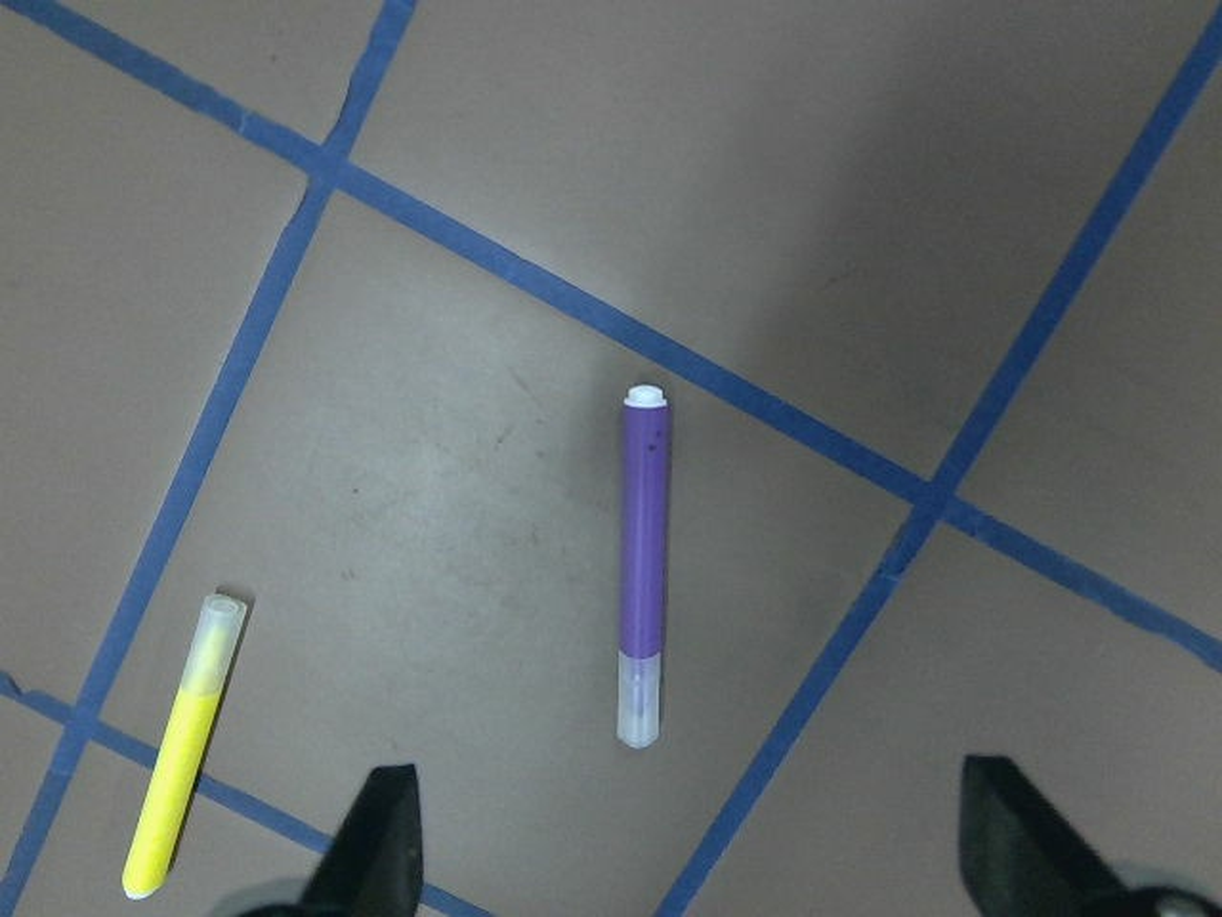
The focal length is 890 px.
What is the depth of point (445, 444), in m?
0.323
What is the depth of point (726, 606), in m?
0.332
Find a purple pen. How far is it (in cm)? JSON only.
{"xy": [646, 411], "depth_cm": 30.3}
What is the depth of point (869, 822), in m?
0.348
